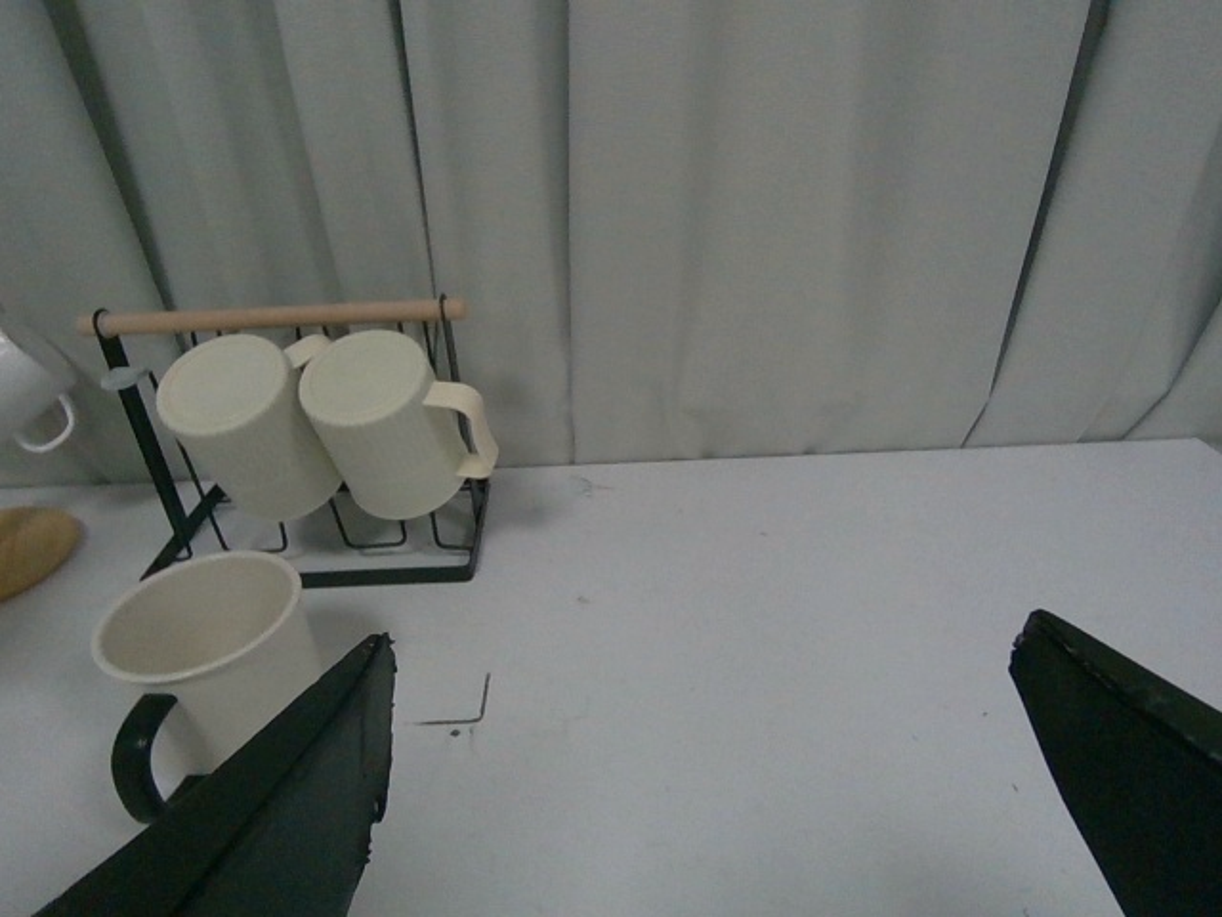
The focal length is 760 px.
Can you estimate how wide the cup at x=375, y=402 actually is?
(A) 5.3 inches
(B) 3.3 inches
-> B
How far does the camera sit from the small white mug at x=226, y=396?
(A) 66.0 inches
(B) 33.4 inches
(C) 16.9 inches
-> C
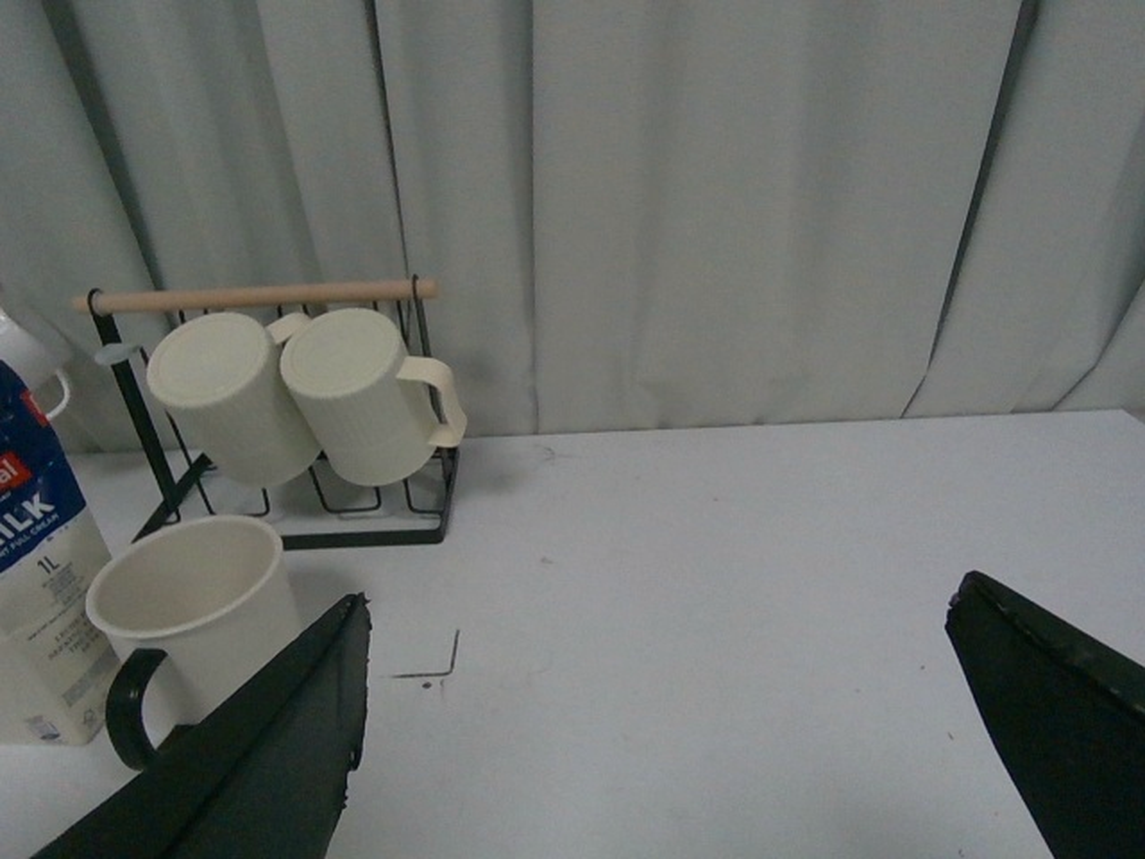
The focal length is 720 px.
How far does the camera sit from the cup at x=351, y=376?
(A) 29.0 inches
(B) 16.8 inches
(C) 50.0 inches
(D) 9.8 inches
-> B
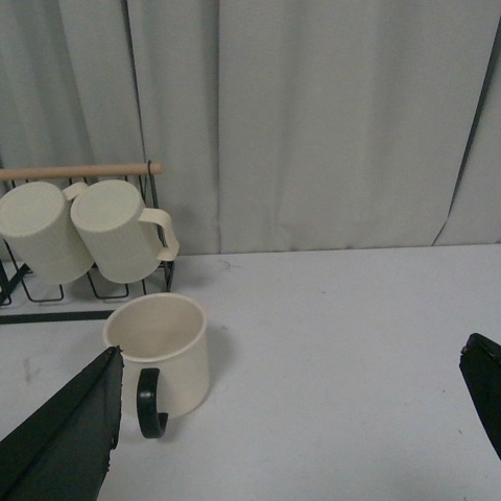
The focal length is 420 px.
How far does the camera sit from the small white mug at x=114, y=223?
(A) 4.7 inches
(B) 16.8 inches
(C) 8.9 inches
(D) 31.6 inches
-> B
